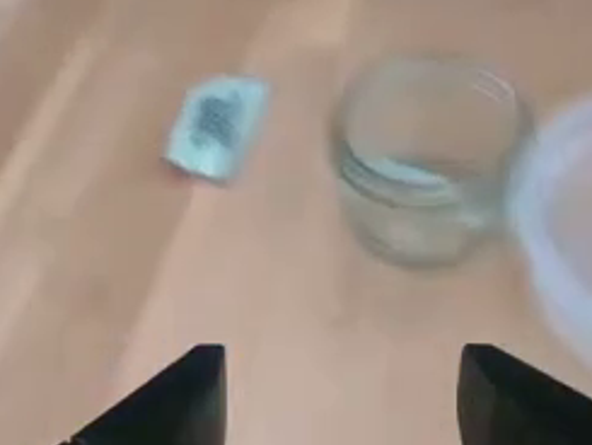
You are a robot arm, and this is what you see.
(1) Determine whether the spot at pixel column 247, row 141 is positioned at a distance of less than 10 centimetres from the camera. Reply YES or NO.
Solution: NO.
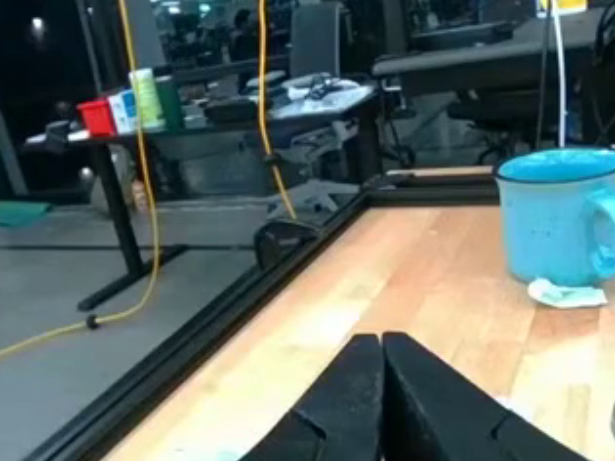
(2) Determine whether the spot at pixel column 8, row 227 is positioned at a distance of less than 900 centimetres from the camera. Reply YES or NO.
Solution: YES.
